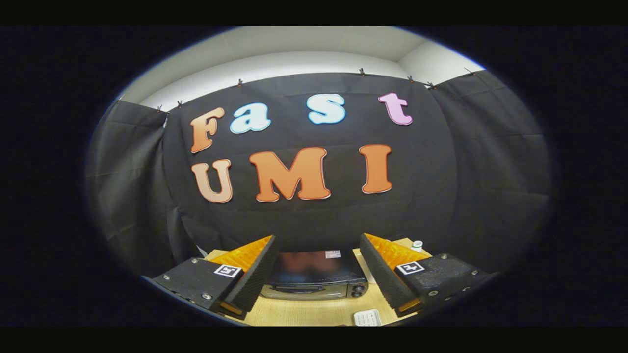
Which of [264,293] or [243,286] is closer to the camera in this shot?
[243,286]

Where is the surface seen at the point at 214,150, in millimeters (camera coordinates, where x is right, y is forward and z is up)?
(-546, 706, 196)

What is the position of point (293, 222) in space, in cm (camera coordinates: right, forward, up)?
(-11.5, 74.7, -22.0)

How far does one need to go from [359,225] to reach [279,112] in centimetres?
74.6

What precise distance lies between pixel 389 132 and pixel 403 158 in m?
0.17

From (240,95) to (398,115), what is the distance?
2.838ft

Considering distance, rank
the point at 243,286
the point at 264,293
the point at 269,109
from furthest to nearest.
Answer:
the point at 269,109
the point at 264,293
the point at 243,286

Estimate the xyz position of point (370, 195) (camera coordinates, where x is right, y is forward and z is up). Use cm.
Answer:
(25.1, 73.5, -7.0)

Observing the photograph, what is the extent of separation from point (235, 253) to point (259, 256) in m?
0.02

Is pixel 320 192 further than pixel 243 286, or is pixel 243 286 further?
pixel 320 192

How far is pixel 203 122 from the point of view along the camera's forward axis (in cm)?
68.7

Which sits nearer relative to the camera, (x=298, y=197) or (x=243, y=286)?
(x=243, y=286)

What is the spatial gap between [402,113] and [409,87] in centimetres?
27.7

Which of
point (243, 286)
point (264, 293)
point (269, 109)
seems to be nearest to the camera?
point (243, 286)

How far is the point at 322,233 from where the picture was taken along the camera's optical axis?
752 millimetres

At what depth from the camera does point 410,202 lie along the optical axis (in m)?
0.74

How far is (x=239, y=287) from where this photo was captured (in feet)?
0.20

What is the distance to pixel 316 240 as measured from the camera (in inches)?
29.81

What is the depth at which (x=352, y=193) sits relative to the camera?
0.73 meters

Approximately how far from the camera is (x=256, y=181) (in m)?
0.72

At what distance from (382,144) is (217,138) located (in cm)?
84.8

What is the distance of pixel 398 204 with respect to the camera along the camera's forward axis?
2.431ft

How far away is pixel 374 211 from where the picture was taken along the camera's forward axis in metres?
0.74
